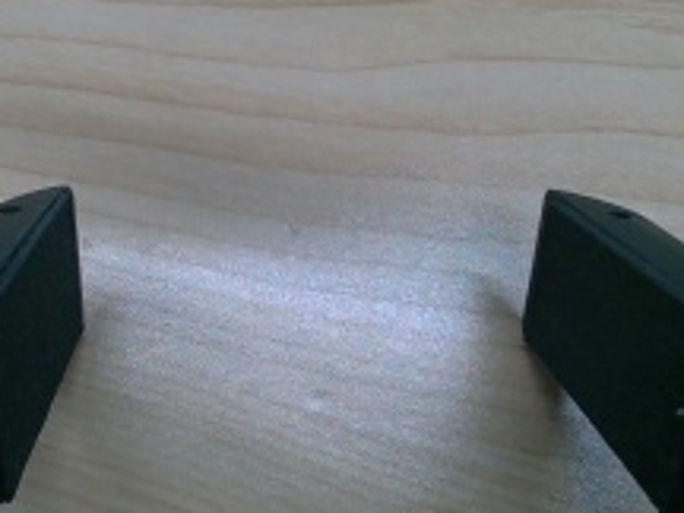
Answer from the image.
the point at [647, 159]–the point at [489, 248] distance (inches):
1.4
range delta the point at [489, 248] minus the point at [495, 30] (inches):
-0.8
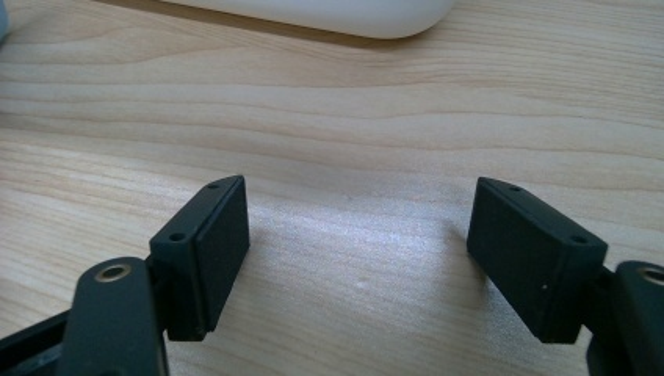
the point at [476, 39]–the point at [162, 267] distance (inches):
5.9
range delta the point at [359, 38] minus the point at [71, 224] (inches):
1.6
